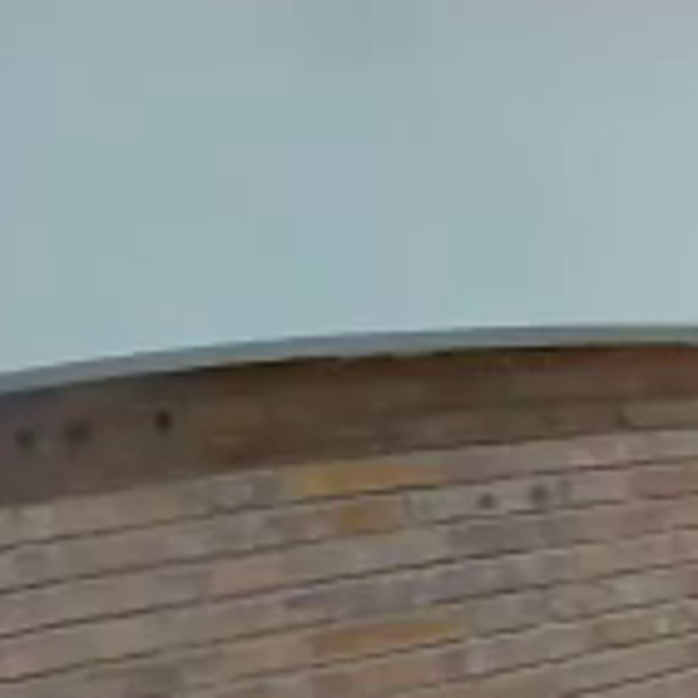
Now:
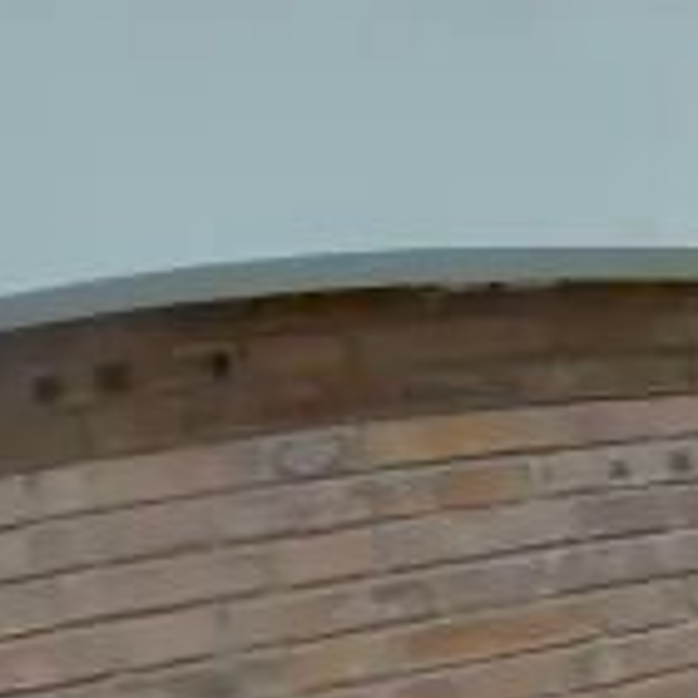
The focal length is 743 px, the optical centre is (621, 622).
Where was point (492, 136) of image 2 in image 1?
[376, 239]
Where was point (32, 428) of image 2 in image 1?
[15, 470]
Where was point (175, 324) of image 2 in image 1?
[129, 388]
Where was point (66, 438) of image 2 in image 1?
[43, 478]
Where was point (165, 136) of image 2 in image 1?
[118, 244]
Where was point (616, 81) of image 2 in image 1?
[481, 186]
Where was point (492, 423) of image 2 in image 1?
[382, 466]
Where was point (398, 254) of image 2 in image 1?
[300, 340]
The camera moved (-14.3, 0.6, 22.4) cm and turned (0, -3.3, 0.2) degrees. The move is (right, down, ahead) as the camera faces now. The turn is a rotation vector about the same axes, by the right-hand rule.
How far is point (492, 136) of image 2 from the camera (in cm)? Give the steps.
Match in image 1: (376, 239)
Lens distortion: too large to triangulate
Depth by eye ≈ 71.9 cm
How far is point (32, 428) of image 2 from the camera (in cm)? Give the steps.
Match in image 1: (15, 470)
Lens distortion: too large to triangulate
Depth by eye ≈ 68.0 cm
